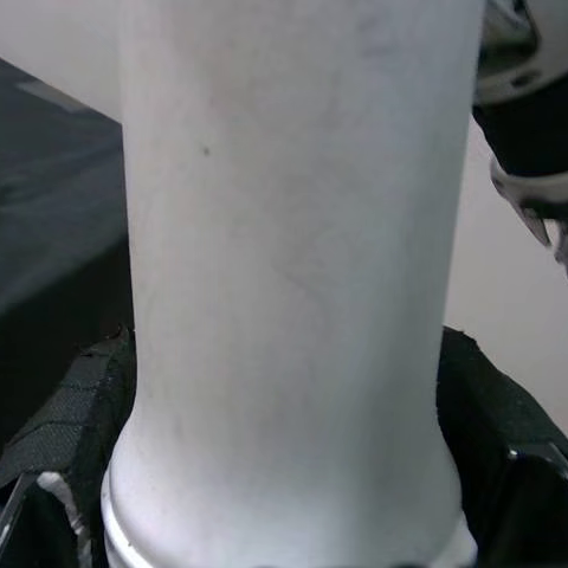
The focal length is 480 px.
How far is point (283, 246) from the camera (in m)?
0.053
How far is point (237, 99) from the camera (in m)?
0.052
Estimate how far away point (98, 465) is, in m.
0.069
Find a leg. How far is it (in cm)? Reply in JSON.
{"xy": [292, 296], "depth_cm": 5.3}
